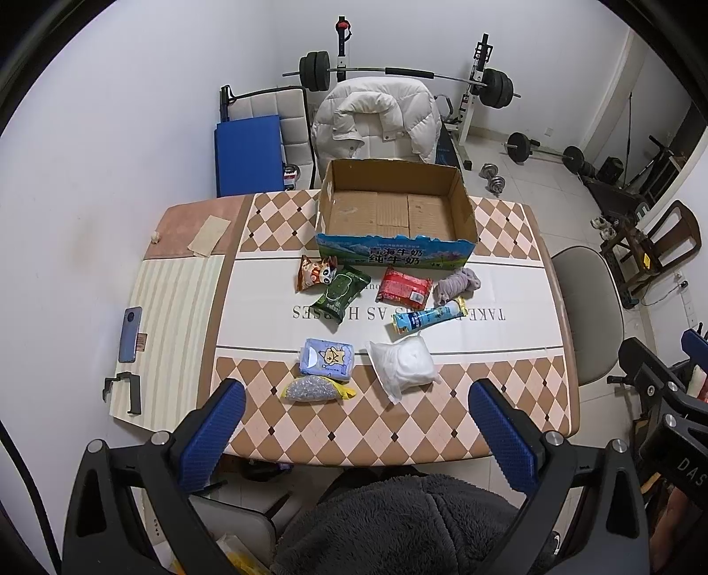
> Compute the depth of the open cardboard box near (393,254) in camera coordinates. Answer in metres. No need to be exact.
approximately 0.54 metres
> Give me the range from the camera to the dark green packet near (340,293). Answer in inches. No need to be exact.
approximately 21 inches
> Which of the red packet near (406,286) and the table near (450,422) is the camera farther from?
the red packet
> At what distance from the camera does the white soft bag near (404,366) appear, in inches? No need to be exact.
approximately 18 inches
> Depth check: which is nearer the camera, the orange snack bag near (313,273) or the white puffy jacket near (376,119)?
the orange snack bag
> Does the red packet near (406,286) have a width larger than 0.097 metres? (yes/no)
no
